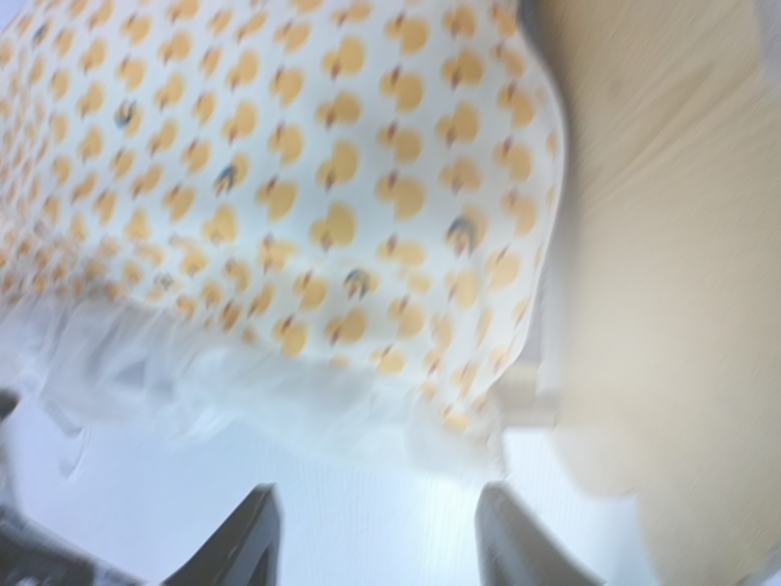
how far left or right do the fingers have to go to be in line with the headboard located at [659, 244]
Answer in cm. right by 7.3
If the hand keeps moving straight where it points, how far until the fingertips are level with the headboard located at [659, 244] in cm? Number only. 2.7
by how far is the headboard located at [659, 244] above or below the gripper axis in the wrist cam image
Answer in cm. up by 5.9
